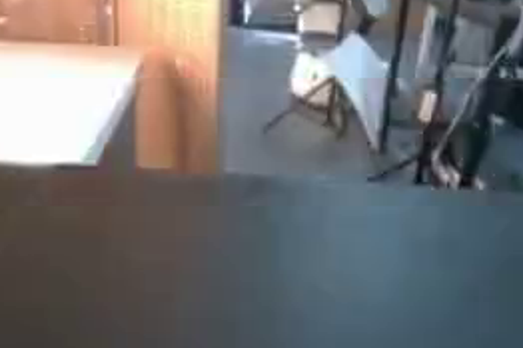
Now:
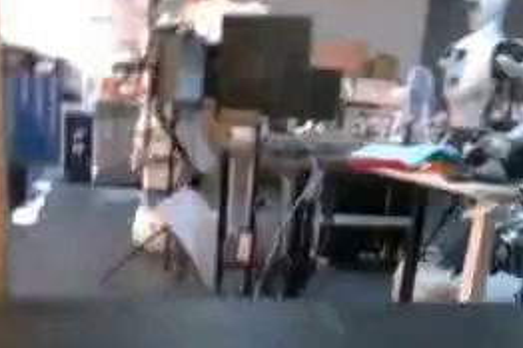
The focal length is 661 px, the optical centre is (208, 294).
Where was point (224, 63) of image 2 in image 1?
out of view
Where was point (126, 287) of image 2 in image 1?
[284, 143]
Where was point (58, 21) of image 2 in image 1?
out of view
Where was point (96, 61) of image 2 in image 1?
out of view
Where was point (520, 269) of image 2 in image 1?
out of view
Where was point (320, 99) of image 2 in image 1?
out of view
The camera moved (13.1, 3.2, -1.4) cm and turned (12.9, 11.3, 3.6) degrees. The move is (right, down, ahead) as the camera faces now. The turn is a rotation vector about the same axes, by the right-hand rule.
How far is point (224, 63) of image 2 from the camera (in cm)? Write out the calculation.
In image 1: out of view, so can't triangulate
Estimated depth ≈ 235.1 cm
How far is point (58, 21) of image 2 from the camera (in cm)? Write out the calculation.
In image 1: out of view, so can't triangulate
Estimated depth ≈ 702.5 cm
